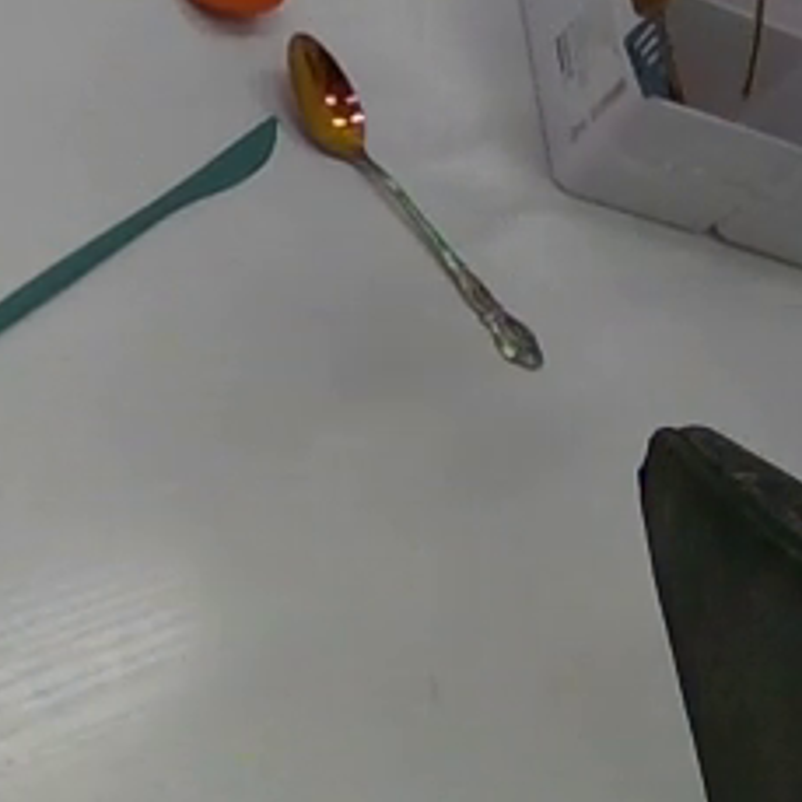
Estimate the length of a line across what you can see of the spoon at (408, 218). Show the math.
True span ≈ 15.4 cm
Opposite edges: (287, 51), (513, 363)
Apparent span = √((513 − 287)² + (363 − 51)²) = 385 px
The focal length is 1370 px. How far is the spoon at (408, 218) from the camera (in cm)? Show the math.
Distance = focal length × true span / apparent span = 1370 × 15.4 / 385 = 54.8 cm
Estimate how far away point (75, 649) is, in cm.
40.2
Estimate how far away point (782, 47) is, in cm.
60.7
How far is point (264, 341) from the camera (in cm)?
49.5
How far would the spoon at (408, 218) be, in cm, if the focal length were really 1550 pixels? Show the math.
Distance = focal length × true span / apparent span = 1550 × 15.4 / 385 = 62.0 cm
